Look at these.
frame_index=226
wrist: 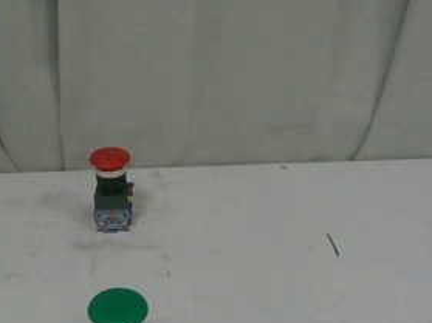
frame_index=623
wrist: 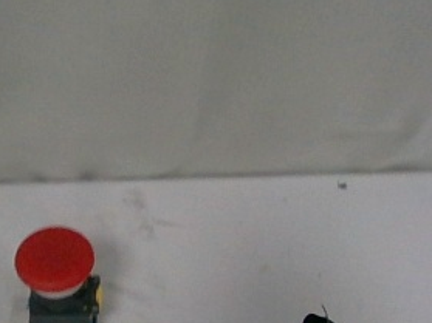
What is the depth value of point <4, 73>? ~12.4 inches
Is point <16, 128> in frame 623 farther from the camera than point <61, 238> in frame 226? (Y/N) N
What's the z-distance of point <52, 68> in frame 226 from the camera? ~24.2 inches
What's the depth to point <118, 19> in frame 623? ~11.8 inches
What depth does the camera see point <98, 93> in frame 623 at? ~13.4 inches
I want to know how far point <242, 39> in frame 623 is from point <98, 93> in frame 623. ~3.3 inches
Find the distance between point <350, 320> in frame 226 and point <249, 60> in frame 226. ~10.9 inches
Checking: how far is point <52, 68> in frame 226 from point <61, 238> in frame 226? ~6.9 inches
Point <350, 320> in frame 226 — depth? ~19.2 inches
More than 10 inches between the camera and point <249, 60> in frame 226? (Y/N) Y
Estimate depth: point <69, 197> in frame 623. ~15.9 inches
